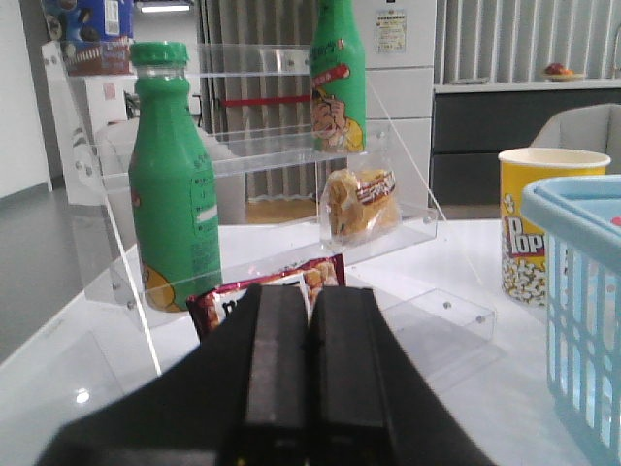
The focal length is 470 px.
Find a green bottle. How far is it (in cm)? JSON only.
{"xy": [175, 184], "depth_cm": 35.9}
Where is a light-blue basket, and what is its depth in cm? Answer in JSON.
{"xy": [582, 310], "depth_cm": 33.4}
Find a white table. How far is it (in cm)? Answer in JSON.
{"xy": [457, 389], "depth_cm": 43.9}
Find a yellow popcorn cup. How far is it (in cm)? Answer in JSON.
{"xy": [522, 233], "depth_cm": 57.1}
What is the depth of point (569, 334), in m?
0.364
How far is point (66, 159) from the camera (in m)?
0.493
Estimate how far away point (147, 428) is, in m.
0.063
